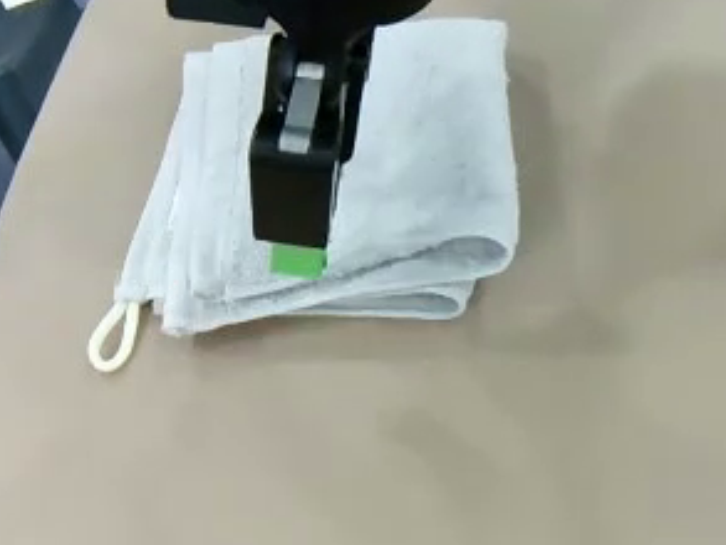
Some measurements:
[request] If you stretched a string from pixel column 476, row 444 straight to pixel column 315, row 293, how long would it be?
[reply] 10.5 centimetres.
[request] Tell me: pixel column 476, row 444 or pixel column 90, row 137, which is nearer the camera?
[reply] Pixel column 476, row 444.
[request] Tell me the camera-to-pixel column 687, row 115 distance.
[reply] 46.4 centimetres.
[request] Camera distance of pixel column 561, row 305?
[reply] 41.0 centimetres.
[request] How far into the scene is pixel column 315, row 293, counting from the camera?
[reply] 42.2 centimetres.
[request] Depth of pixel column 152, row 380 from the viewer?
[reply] 41.6 centimetres.
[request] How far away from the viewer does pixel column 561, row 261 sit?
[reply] 42.3 centimetres.
